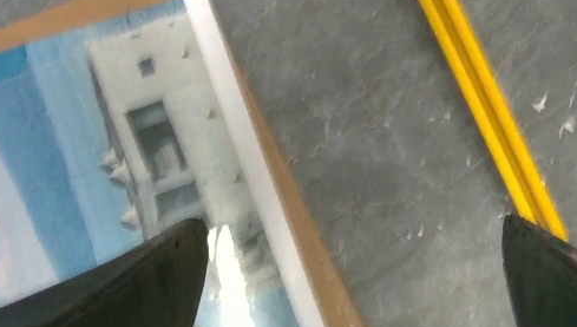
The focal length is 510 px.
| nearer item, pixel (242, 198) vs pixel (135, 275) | pixel (135, 275) |
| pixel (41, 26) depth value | 31.8 centimetres |
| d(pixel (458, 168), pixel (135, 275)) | 25.4 centimetres |
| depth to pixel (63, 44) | 31.7 centimetres |
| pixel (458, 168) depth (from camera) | 31.7 centimetres |
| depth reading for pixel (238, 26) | 32.1 centimetres |
